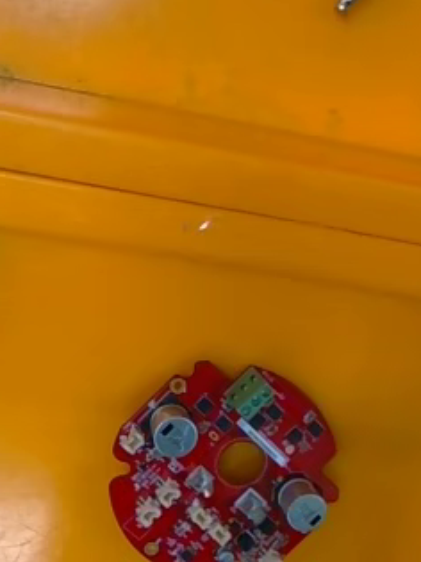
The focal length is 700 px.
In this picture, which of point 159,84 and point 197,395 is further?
point 197,395

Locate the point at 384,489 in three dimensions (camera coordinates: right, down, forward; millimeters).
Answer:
(74, 89, 295)

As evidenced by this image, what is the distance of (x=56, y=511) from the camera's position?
0.936ft

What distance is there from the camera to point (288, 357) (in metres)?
0.27

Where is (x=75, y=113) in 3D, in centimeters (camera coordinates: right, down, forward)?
(-4.3, -5.4, 22.7)

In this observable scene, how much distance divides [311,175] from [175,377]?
10.9 centimetres

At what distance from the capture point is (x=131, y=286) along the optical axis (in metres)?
0.26

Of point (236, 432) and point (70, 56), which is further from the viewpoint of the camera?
point (236, 432)

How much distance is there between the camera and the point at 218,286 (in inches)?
10.39

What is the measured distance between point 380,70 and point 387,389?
122mm

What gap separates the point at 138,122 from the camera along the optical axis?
234mm

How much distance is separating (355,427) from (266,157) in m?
0.14

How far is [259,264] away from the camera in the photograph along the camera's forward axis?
19.6 centimetres

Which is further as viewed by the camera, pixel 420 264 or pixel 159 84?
pixel 159 84

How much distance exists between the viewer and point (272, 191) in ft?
0.62

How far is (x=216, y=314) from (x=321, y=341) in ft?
0.14

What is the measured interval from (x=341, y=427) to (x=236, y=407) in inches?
1.90

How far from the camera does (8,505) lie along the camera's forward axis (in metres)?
0.28

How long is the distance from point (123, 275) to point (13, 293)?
0.136 ft

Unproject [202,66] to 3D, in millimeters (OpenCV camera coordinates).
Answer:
(-3, -72, 242)

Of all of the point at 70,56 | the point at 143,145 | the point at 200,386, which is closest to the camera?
the point at 143,145

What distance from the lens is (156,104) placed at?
244 mm

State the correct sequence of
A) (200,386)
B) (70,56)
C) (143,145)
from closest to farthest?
(143,145)
(70,56)
(200,386)
